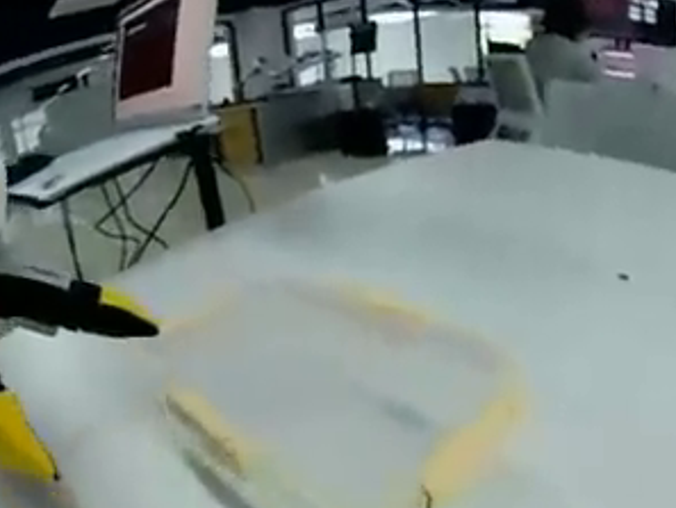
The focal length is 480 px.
Ranking the point at 665,233 and the point at 58,404 by distance from the camera, which comes out farther?
The point at 665,233 is farther.

Let me know the depth of the container located at 331,397. (in cm)
Close to 29.5 cm.

How far does the point at 602,256 lie from the point of view of this shot in cm?
Depth: 44.9 cm.

